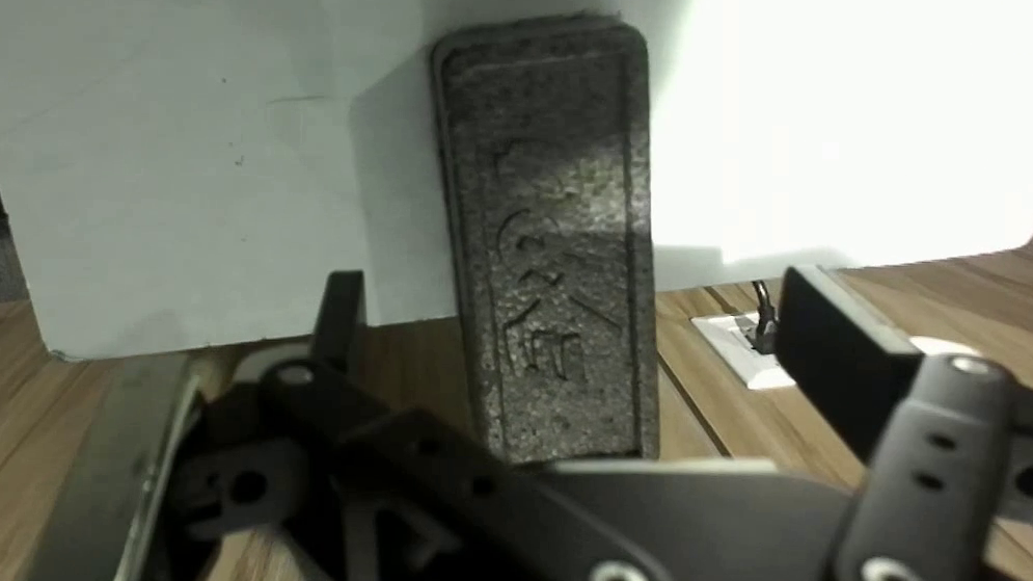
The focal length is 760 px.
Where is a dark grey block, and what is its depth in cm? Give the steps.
Location: (539, 80)
Endpoints: (452, 243), (648, 235)
Apparent size = sqrt((648 - 452)**2 + (243 - 235)**2) = 196 px
Actual size ~ 5.2 cm
Depth = focal length * actual size / apparent size = 760 * 5.2 / 196 = 20.2 cm
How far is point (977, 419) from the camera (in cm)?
10.2
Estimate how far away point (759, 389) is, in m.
0.660
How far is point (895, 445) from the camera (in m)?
0.092
